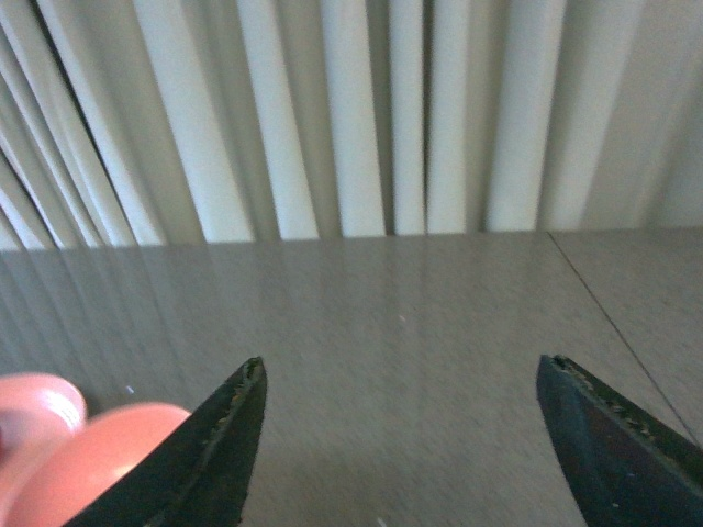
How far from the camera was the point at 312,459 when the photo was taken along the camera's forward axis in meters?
0.387

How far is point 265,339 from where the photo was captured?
0.533 metres

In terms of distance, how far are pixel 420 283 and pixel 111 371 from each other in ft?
1.318

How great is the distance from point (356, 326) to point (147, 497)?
483mm

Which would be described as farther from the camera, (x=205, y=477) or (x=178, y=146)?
(x=178, y=146)

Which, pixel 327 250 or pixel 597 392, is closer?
pixel 597 392

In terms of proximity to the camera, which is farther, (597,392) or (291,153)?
(291,153)

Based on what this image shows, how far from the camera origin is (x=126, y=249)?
764 mm

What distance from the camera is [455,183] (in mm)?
664

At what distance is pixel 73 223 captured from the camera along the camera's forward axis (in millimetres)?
742

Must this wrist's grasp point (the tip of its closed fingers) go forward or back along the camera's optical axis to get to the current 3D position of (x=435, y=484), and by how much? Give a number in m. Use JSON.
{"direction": "forward", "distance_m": 0.257}

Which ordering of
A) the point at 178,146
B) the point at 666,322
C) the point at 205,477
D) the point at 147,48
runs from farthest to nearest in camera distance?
the point at 178,146 > the point at 147,48 > the point at 666,322 > the point at 205,477

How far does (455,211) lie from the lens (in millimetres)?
692

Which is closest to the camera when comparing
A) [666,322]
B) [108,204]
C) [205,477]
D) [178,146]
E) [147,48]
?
[205,477]

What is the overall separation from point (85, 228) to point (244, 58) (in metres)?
0.403

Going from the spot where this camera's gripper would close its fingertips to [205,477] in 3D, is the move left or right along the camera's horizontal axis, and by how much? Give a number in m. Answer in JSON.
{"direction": "left", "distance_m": 0.033}

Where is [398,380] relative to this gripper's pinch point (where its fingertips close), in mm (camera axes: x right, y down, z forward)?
(41, 95, 359)

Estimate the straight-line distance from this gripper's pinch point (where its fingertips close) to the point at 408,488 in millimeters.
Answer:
304

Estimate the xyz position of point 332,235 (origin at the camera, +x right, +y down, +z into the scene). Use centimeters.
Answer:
(-3.4, -5.7, 75.0)

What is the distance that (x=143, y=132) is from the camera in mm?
650

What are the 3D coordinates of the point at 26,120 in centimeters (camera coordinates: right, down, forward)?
(-46.5, -21.3, 61.9)

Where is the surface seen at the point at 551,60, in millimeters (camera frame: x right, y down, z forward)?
(258, -269, 560)

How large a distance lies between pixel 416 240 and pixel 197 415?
651 mm

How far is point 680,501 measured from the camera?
6.6 centimetres

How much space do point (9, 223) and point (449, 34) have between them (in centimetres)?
77.0

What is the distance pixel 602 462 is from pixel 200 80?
634 mm

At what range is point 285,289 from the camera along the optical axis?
0.622 metres
